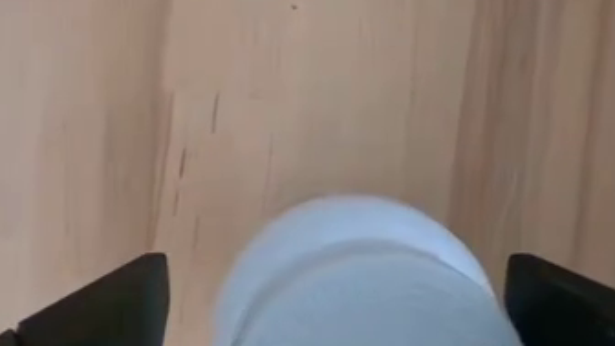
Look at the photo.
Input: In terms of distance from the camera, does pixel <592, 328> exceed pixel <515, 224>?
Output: nope
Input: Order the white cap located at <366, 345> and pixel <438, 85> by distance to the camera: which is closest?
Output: white cap located at <366, 345>
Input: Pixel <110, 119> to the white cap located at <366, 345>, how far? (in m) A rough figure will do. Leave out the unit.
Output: 0.16
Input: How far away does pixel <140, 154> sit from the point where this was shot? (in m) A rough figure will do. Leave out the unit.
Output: 0.22
